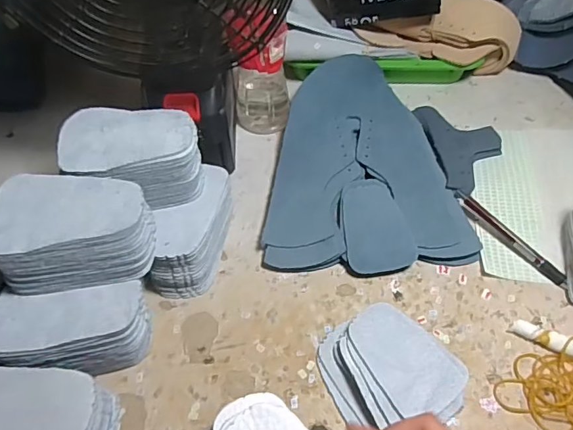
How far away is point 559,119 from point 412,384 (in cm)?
39.1

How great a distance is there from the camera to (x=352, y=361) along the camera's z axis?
37.8 centimetres

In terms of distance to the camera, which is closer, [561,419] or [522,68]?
[561,419]

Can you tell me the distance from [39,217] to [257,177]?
0.218 metres

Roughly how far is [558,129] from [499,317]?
0.867ft

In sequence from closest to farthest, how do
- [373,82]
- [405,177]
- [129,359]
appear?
[129,359] < [405,177] < [373,82]

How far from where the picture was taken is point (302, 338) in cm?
41.2

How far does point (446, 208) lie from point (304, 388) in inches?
8.59

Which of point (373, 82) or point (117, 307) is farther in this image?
point (373, 82)

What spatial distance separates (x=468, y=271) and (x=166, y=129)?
0.966ft

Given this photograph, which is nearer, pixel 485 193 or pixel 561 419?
pixel 561 419

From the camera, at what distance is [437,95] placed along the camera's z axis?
0.582m

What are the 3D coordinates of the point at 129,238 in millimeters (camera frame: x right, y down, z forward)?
(-105, 16, 351)

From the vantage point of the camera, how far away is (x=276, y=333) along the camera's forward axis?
416 millimetres

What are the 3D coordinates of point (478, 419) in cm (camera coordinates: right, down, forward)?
(15.1, 16.0, 36.6)

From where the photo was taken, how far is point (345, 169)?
50.1 centimetres

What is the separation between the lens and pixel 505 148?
20.75 inches

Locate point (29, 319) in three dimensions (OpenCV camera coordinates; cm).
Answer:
(-17.6, 7.3, 36.7)

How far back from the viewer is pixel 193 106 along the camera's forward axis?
443mm

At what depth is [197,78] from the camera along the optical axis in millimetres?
433

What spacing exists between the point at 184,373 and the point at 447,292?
0.235 meters

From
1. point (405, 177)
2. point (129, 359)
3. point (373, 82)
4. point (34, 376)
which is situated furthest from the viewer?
point (373, 82)

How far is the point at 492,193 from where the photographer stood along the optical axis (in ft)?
1.637
